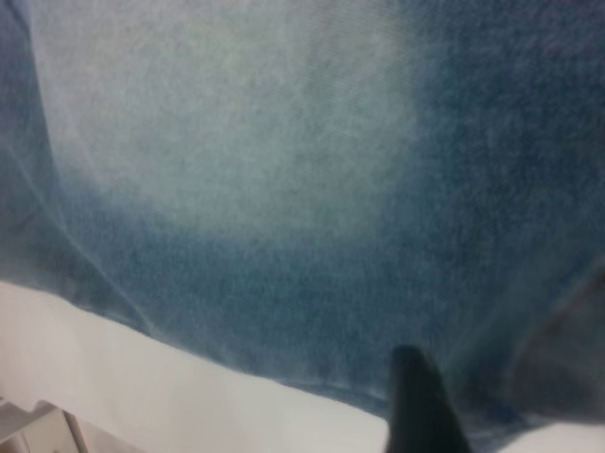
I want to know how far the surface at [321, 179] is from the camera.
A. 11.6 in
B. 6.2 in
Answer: B. 6.2 in
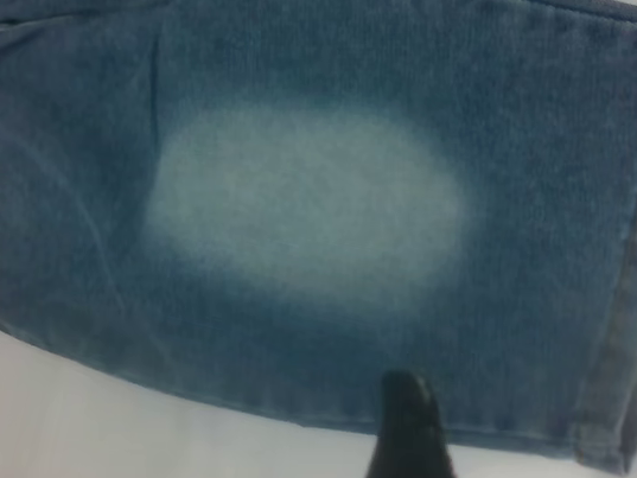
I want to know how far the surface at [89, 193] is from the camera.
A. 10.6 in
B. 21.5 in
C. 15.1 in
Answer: C. 15.1 in
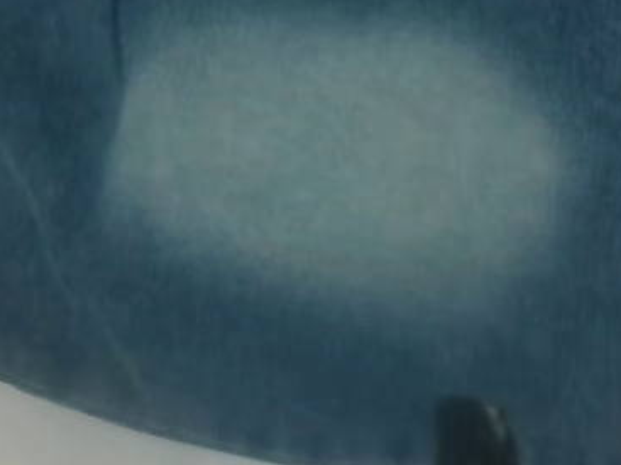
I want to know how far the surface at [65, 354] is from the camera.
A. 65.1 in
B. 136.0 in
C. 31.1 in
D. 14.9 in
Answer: D. 14.9 in
